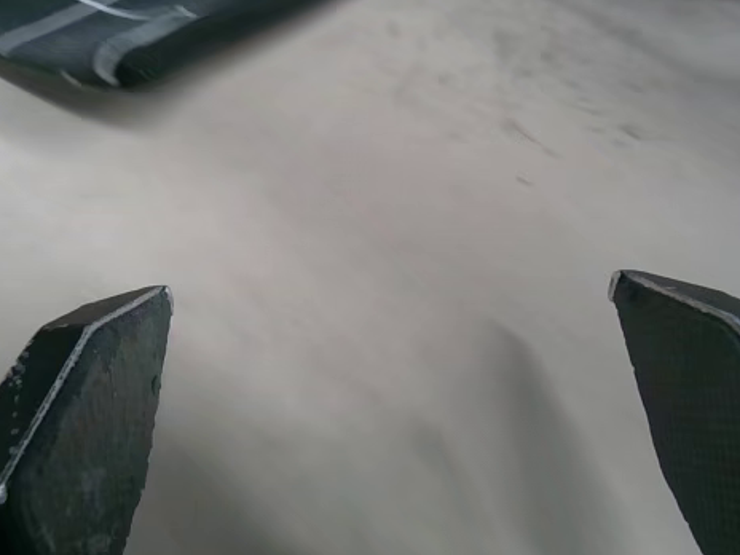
Question: How far is pixel (551, 152) from me, looking through this camera, in inches? Roughly is fine.
Answer: 7

Question: what is distance of pixel (468, 281) to the camera
[inches] Roughly is fine.
Answer: 5

Question: Let me know the depth of pixel (482, 405). [inches] Roughly is fine.
Answer: 4

